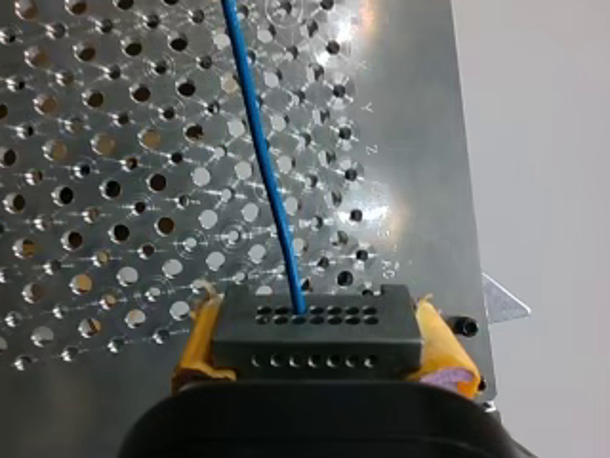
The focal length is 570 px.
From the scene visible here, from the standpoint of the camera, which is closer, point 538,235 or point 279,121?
point 279,121

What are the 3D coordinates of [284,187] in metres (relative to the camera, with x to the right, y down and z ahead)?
(-0.009, -0.019, 0.272)

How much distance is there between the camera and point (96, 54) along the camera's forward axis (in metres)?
0.254

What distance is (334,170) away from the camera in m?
0.276

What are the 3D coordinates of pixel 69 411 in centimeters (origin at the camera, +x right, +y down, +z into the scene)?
(-10.7, 8.3, 26.0)

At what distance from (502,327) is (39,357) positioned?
23.6cm

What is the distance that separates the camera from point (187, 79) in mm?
262

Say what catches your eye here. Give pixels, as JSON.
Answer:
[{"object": "black connector", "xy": [317, 331]}, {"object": "blue cable", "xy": [265, 163]}]

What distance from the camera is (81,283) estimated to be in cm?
25.8

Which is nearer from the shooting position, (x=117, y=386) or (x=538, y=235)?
(x=117, y=386)

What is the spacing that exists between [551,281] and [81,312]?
249 mm

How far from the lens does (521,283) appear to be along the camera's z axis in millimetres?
318

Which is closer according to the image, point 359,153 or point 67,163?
point 67,163

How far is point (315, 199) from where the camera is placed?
0.904 ft

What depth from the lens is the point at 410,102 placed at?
0.282 metres

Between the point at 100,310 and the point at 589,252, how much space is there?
0.869ft

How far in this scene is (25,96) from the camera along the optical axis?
0.819 ft
